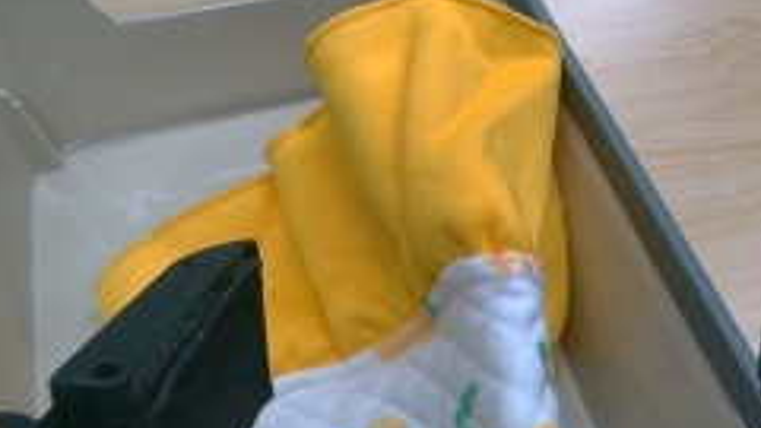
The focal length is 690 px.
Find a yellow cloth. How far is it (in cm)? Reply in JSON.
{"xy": [407, 185], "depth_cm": 16.4}
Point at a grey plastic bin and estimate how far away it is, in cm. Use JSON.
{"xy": [26, 106], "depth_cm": 25.3}
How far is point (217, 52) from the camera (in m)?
0.27
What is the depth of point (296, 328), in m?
0.20
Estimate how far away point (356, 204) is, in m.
0.20
